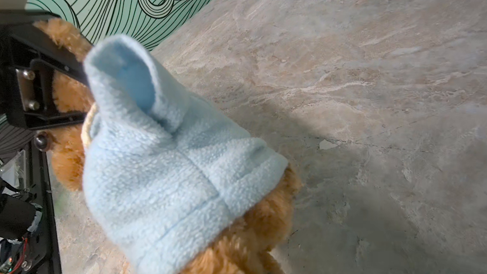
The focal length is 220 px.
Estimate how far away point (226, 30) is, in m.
0.526
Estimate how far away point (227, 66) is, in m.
0.450
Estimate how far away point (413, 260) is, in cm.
19.4
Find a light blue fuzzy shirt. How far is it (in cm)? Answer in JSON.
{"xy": [178, 172], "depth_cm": 8.6}
